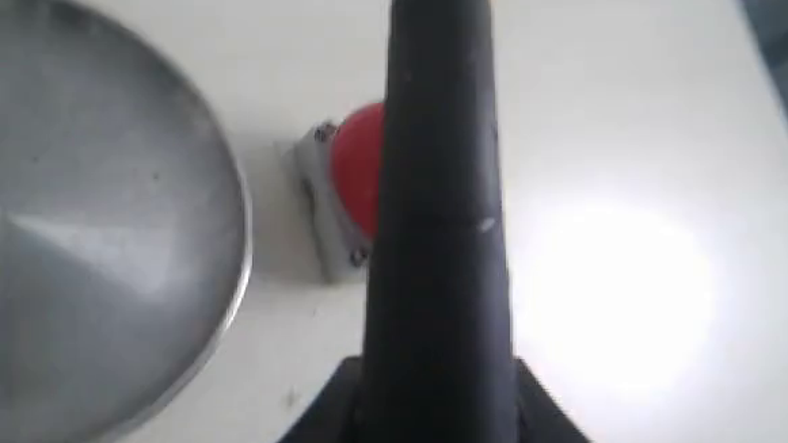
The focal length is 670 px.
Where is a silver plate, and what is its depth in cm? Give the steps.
Location: (126, 251)
Opposite edges: (124, 30), (124, 430)
Apparent span = 430 - 30 = 400 px
Actual span ~ 18.5 cm
Depth = focal length * actual span / apparent span = 670 * 18.5 / 400 = 31.0 cm
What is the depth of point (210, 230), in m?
0.323
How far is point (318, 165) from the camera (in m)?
0.359
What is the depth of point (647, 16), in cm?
67.8
